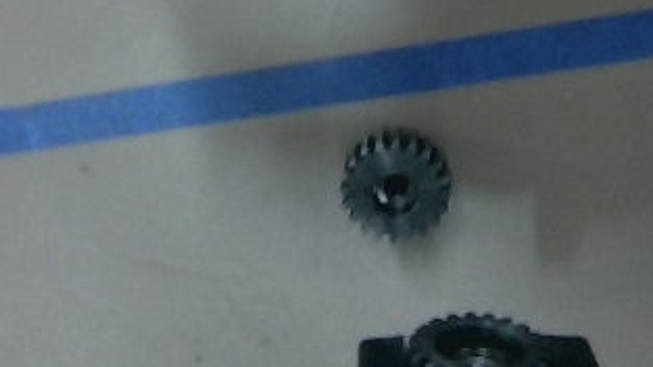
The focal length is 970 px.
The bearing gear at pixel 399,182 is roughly 2 cm across.
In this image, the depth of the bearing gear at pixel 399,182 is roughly 19 cm.
